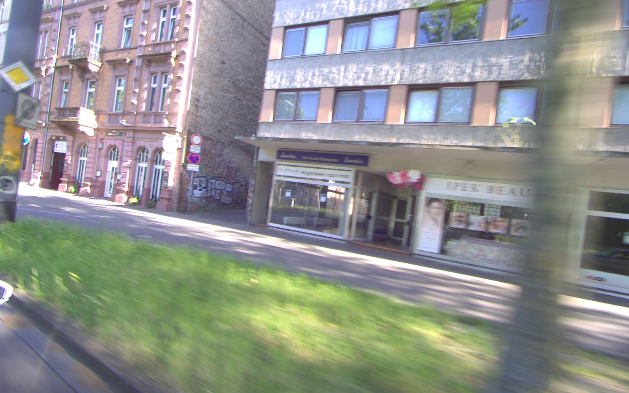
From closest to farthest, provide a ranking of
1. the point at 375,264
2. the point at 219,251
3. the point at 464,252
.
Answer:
1. the point at 219,251
2. the point at 375,264
3. the point at 464,252

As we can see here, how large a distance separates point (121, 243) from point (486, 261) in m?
10.8

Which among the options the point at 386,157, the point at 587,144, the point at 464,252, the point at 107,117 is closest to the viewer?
the point at 587,144

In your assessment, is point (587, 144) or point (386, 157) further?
point (386, 157)

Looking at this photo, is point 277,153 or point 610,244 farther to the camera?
point 610,244

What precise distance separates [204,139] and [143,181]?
4.39m

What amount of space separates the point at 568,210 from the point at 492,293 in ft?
23.3

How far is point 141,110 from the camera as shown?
18403 millimetres

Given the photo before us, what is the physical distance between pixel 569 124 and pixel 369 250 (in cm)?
1078

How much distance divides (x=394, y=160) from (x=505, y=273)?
5148mm

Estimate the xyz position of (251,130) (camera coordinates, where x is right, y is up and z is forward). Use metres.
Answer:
(-4.29, 4.79, 21.63)

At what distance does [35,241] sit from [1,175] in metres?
28.1

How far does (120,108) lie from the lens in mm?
21705

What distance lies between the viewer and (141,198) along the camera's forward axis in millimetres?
18678

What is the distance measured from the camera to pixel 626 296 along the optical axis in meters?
9.07

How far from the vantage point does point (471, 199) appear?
10900 millimetres

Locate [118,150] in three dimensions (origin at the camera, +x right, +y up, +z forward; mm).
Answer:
(-14355, 3798, 23454)

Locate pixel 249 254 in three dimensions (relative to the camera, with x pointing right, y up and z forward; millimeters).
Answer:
(-1818, -1283, 8792)

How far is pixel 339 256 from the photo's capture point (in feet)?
33.6

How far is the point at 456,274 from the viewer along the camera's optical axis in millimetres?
9451

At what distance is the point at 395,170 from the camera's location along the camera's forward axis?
12.1 m

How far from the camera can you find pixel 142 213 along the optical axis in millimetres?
15571

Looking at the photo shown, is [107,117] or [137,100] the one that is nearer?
[137,100]
